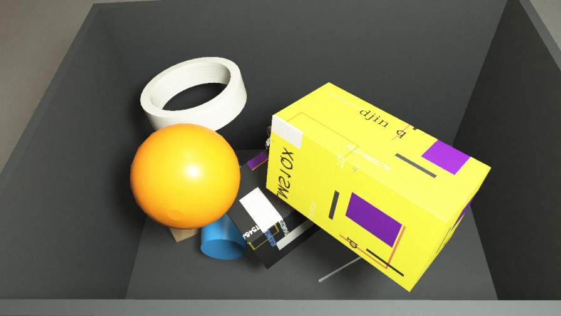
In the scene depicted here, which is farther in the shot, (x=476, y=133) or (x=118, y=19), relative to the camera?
(x=476, y=133)

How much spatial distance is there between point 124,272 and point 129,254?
0.071 feet

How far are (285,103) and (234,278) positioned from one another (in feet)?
0.676

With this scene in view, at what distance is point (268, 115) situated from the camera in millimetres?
515

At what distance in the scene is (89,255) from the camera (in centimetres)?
37.9

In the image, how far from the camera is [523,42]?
0.362m

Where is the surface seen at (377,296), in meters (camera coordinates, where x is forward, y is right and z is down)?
(0.433, 0.099, 0.142)

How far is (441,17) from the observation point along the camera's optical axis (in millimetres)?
405

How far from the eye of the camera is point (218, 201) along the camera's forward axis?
30.8cm

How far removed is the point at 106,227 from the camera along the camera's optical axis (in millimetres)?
412

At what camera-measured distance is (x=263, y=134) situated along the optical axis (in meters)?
0.543

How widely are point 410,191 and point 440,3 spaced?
0.768 feet

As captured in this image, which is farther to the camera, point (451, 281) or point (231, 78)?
point (451, 281)

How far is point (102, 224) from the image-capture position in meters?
0.404

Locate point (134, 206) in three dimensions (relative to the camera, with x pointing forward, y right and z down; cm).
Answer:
(47.8, -16.5, 5.5)

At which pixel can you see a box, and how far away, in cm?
[370,180], 25.2 cm

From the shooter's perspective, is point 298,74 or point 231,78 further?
point 298,74

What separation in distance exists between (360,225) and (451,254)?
22.9 centimetres
